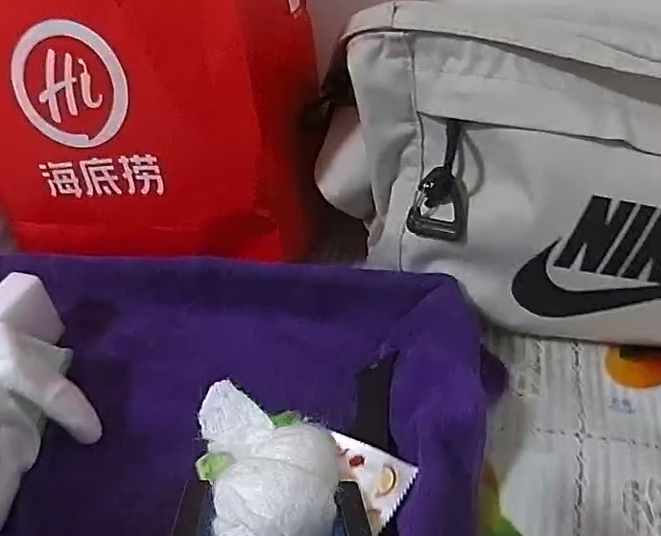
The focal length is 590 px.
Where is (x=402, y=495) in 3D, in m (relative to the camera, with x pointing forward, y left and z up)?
(0.240, -0.033, -0.097)

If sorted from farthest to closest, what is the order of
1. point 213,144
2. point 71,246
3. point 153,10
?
point 71,246 > point 213,144 > point 153,10

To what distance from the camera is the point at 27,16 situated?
0.955 feet

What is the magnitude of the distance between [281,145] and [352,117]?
5.0cm

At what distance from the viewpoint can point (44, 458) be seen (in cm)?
28.1

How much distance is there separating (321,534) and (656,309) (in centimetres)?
26.7

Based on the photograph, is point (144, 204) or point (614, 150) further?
point (144, 204)

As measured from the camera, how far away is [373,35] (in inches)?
11.79

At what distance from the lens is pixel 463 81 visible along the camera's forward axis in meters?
0.287

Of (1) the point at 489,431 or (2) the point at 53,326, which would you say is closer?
(1) the point at 489,431

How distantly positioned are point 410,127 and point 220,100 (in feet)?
0.339

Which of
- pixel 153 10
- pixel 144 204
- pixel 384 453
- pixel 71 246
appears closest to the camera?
pixel 384 453

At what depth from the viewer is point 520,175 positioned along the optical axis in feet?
0.943

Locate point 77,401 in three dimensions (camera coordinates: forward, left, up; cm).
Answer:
(28.5, 13.3, -6.8)

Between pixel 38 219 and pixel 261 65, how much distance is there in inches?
8.12

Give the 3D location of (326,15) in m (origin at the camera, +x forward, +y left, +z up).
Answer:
(0.391, -0.001, 0.179)

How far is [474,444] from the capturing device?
24.5cm

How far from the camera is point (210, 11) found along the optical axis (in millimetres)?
278

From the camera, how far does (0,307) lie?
0.315 meters

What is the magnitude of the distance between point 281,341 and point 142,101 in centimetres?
16.2

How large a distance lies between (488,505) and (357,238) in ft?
0.710

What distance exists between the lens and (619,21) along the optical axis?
0.304 metres
